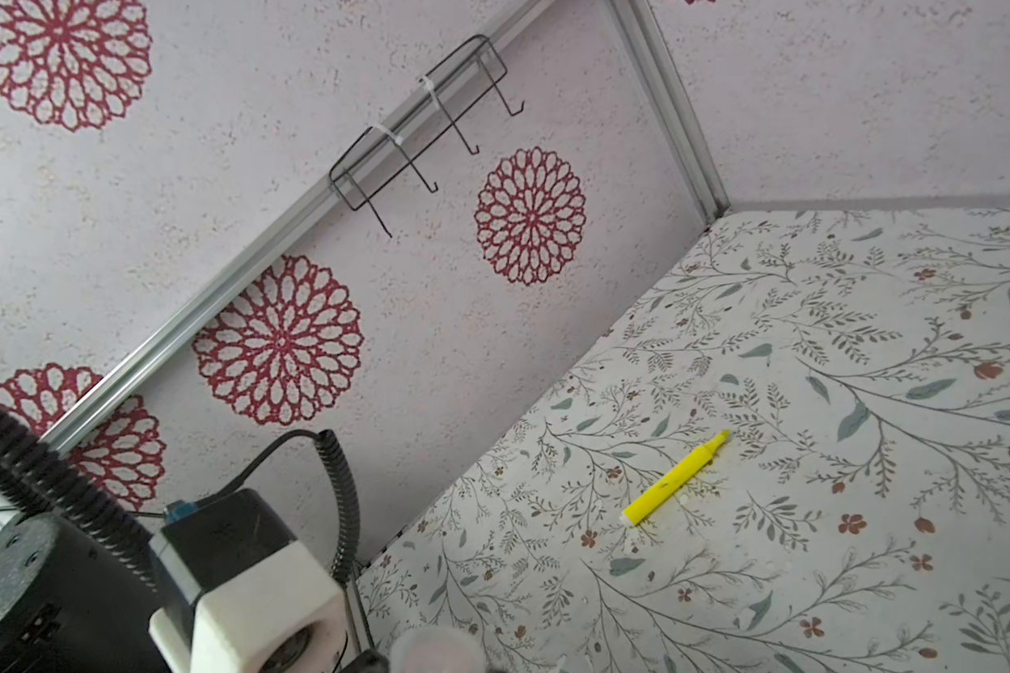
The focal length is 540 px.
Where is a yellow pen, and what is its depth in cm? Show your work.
Pixel: (671, 481)
Opposite edges: (624, 523), (729, 431)
Apparent size = sqrt((729 - 624)**2 + (523 - 431)**2) = 140 px
Physical size ~ 12.5 cm
Depth = focal length * physical size / apparent size = 540 * 12.5 / 140 = 48.2 cm
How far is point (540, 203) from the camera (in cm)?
74.9
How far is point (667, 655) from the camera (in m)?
0.404
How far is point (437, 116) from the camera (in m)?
0.654
